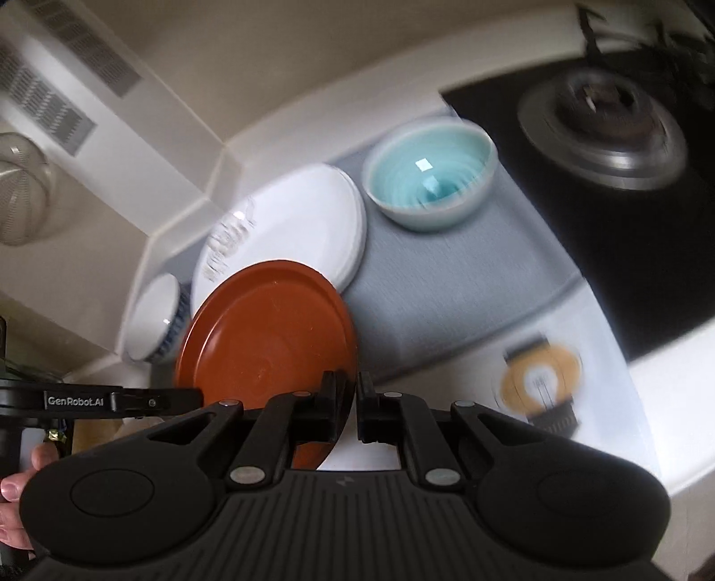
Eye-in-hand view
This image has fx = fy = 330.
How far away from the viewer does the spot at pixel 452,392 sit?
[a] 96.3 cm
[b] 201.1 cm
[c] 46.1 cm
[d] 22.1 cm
d
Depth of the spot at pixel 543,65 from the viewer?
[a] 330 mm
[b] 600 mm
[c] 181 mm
a
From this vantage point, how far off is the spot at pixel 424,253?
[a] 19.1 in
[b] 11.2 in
b
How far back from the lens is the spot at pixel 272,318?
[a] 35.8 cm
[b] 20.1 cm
b
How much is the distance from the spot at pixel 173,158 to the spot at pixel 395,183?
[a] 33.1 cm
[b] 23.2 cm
a
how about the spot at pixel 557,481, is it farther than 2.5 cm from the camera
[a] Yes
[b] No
a
